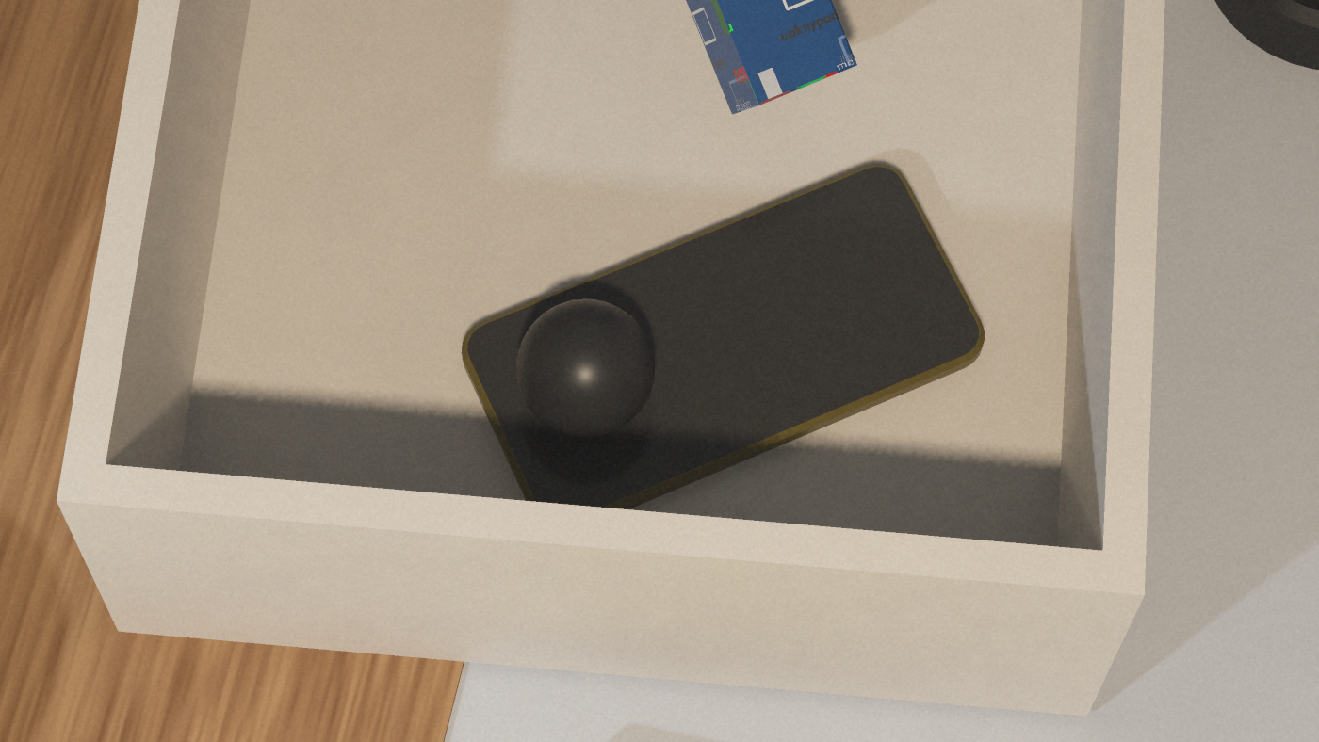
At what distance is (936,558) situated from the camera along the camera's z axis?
905 mm

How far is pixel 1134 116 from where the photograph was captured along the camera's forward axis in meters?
0.956

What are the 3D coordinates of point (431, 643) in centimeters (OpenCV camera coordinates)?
(-6.9, 8.3, 100.3)

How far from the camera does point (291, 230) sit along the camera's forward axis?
1.068 m

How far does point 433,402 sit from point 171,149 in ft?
0.416

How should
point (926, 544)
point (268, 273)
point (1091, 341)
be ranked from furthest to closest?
point (268, 273), point (1091, 341), point (926, 544)

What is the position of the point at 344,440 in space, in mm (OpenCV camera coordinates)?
(-100, 22, 1041)

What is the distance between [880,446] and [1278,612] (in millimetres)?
134

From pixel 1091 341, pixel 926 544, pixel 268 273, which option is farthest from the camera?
pixel 268 273

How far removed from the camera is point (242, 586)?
0.966m

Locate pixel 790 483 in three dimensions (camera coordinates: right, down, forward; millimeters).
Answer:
(41, 35, 1037)

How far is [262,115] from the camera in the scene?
1084mm

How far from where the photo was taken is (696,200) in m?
1.074

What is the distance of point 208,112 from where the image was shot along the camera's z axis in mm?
1035

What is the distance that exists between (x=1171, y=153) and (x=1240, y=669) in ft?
0.582

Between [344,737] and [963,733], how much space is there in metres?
0.190

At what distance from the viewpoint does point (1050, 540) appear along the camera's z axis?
1.031 m

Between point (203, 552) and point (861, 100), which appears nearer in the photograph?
point (203, 552)

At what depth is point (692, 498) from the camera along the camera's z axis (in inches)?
40.76

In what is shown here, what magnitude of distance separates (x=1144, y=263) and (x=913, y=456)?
0.131 meters

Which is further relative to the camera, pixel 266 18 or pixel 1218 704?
pixel 266 18

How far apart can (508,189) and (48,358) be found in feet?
0.516

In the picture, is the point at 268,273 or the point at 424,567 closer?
the point at 424,567
